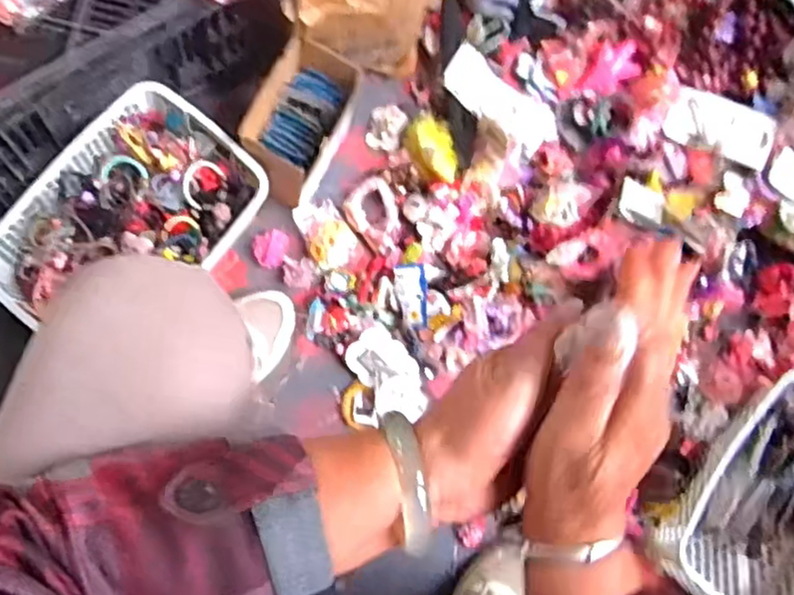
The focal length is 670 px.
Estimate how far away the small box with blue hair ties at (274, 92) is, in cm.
79.6
